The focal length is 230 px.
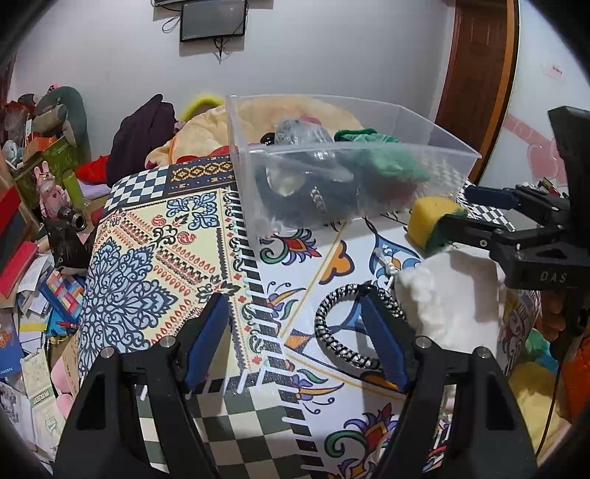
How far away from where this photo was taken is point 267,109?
0.236m

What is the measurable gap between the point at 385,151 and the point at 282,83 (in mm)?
1553

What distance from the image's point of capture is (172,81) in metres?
1.036

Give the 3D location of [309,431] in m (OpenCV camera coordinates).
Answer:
(0.007, 0.099, 0.084)

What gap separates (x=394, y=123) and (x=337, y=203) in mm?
234

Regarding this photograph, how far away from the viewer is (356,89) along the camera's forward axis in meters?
1.486

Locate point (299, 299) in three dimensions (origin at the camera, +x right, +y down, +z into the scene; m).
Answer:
(0.003, 0.039, 0.140)

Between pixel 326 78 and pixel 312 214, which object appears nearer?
pixel 312 214

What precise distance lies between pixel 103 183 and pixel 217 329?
39.09 inches

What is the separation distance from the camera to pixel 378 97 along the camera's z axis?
5.184 feet

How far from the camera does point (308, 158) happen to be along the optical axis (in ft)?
0.417

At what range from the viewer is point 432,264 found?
5.19 inches

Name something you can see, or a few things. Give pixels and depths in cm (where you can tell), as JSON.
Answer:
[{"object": "braided black-and-white ring", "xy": [343, 332]}, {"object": "white cloth pouch", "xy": [450, 299], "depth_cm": 11.3}, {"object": "clear plastic bin", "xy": [332, 192]}, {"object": "patterned patchwork cloth", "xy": [155, 258], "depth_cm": 15.2}]

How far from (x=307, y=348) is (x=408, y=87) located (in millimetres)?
2290

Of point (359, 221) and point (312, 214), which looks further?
point (359, 221)

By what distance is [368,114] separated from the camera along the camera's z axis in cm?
28.1

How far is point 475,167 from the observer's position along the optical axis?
1.036 m

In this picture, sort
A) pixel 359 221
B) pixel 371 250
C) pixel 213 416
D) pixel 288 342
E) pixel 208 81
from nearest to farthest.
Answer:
pixel 213 416 < pixel 288 342 < pixel 371 250 < pixel 359 221 < pixel 208 81
